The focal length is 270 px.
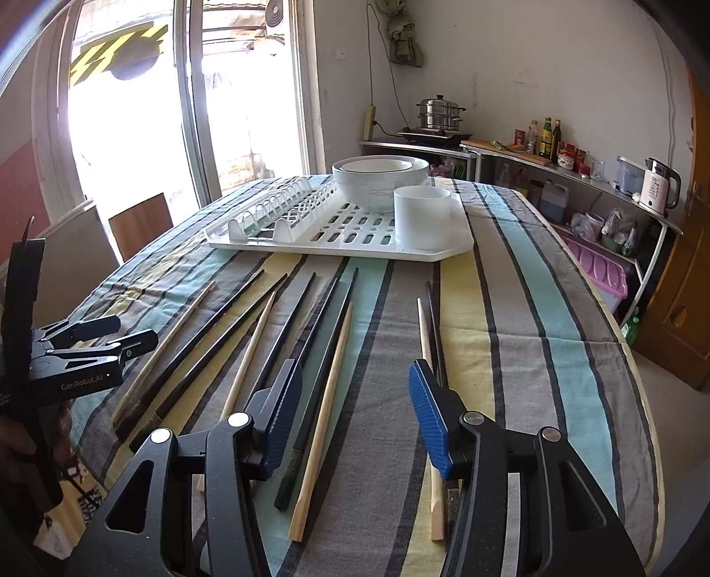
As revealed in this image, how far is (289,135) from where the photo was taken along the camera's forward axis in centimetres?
142.9

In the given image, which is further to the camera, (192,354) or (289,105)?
(289,105)

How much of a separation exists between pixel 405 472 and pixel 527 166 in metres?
1.647

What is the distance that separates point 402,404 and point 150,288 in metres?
0.338

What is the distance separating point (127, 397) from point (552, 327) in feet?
1.268

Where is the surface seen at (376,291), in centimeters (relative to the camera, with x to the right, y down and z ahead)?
(2.3, -0.6, 26.4)

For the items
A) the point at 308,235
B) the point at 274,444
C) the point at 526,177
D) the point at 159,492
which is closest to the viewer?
the point at 159,492

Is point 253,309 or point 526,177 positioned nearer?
point 253,309

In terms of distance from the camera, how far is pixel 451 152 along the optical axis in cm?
113.3

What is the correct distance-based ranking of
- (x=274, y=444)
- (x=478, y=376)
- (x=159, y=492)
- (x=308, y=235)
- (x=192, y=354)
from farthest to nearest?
1. (x=308, y=235)
2. (x=192, y=354)
3. (x=478, y=376)
4. (x=274, y=444)
5. (x=159, y=492)

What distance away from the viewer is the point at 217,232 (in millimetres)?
388

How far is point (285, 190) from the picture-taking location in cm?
47.1

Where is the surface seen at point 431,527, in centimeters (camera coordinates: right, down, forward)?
(4.1, 12.1, 10.2)

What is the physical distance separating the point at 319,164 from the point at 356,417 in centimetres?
155.5

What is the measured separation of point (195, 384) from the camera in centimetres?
18.3

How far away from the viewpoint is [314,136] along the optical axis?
1352 millimetres

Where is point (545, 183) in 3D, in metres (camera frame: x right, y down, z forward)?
(1.053, -0.626, 1.123)

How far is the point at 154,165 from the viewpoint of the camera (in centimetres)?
90.4

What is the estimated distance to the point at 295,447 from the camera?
0.482 ft

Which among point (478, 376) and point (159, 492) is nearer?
point (159, 492)

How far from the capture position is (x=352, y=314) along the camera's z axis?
24.0 centimetres

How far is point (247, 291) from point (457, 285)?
0.220m

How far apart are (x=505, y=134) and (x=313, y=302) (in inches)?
66.73
